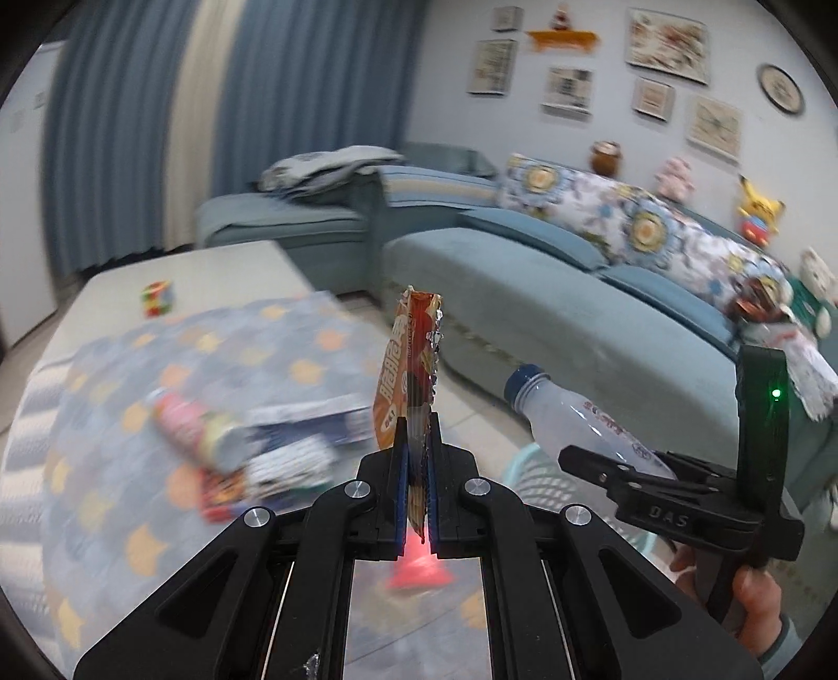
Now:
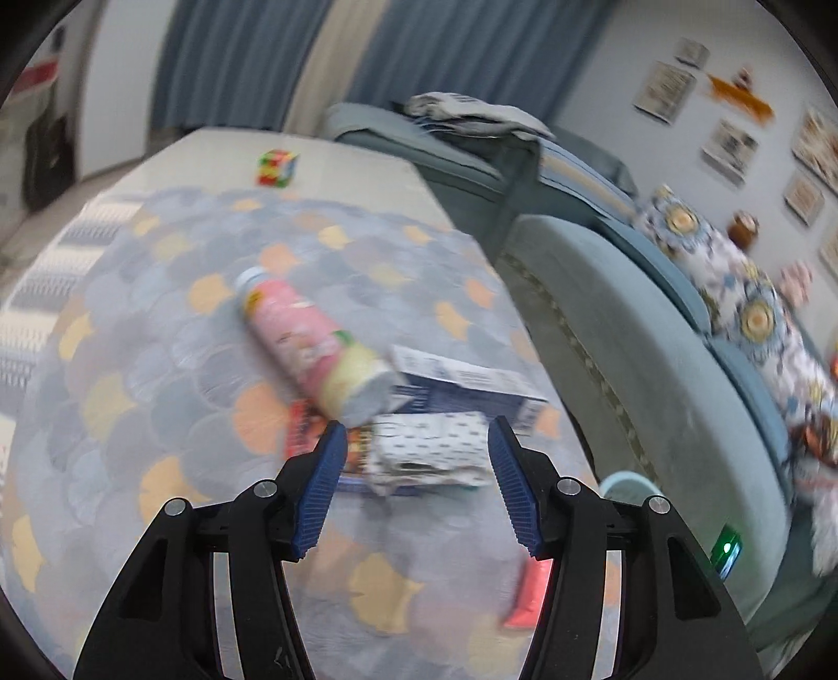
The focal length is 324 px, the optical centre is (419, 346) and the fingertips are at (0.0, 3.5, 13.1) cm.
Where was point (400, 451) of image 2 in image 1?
[262, 478]
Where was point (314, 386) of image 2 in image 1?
[198, 455]
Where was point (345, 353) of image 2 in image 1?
[207, 426]
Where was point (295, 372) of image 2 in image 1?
[190, 450]
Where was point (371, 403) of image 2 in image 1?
[234, 454]
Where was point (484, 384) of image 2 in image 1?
[317, 413]
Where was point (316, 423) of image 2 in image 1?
[210, 479]
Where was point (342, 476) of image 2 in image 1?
[236, 503]
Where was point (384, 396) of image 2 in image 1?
[243, 446]
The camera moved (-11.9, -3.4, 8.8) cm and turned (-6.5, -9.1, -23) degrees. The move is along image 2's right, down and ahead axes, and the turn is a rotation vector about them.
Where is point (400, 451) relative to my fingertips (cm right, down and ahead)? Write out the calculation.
Match in image 1: (262, 478)
Lens distortion: too large to triangulate
Depth by eye: about 20.0 cm
Right of the camera: about -1.2 cm
Down from the camera: about 6.7 cm
Offset = (right, down, depth) - fingertips = (-1.2, 6.7, 20.0) - (0.0, 3.5, 13.1) = (-1.2, 3.2, 6.9) cm
If I closed now, would that point be between the fingertips? no
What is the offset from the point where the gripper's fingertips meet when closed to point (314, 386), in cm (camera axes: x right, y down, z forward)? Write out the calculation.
Match in image 1: (198, 455)
Lens distortion: too large to triangulate
Depth by eye: about 18.4 cm
Right of the camera: about -6.2 cm
Down from the camera: about 2.4 cm
Offset = (right, down, depth) - fingertips = (-6.2, 2.4, 18.4) - (0.0, 3.5, 13.1) = (-6.2, -1.1, 5.3) cm
If I closed now, would that point be between the fingertips? no
